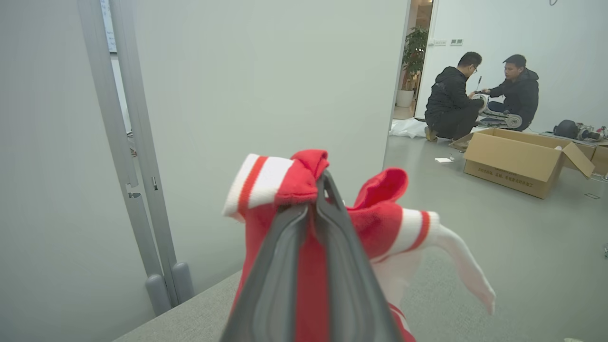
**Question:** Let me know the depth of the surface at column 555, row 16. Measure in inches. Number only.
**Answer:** 97.7

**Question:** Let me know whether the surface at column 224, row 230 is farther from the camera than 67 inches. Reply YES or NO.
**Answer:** NO

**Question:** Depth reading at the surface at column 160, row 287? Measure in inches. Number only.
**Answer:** 24.2

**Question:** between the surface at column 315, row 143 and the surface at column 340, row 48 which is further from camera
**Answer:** surface at column 315, row 143

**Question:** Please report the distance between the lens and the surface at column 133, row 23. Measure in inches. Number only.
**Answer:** 14.6

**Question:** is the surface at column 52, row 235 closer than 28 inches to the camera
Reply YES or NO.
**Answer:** YES

